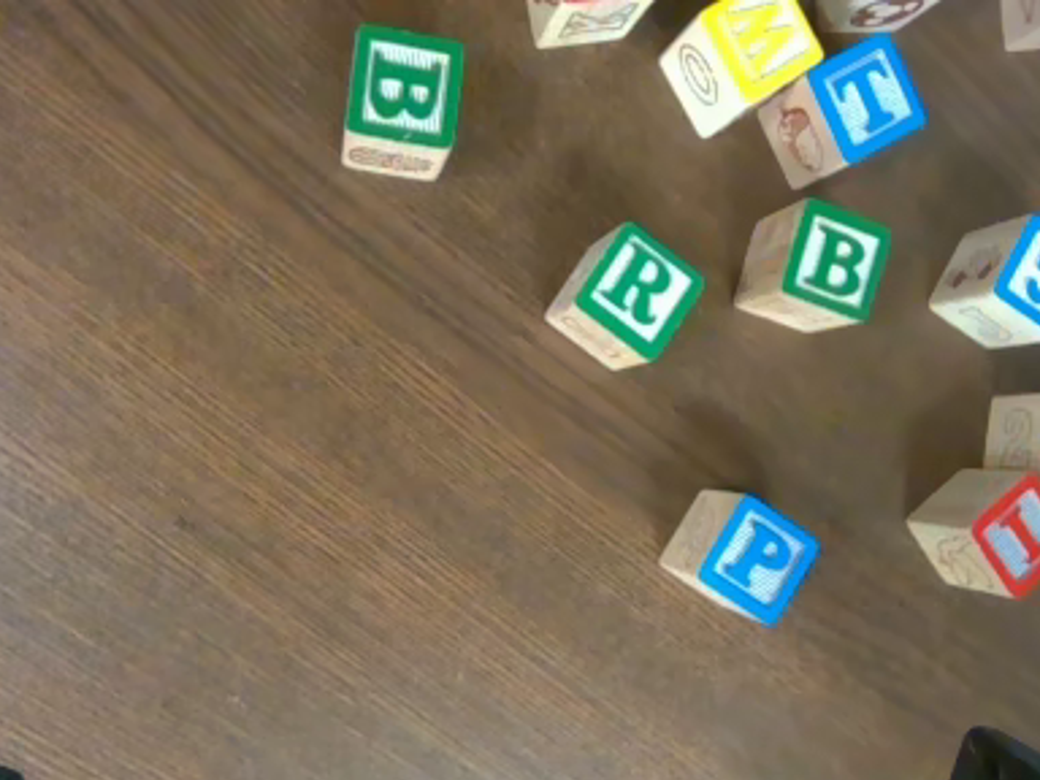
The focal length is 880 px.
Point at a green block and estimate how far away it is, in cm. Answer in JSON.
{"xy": [407, 77], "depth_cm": 24.2}
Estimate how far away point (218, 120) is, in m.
0.264
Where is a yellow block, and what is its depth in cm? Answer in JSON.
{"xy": [762, 69], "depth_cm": 25.8}
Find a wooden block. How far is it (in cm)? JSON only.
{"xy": [989, 526], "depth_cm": 27.7}
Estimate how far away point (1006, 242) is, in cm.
27.8
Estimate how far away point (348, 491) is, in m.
0.276
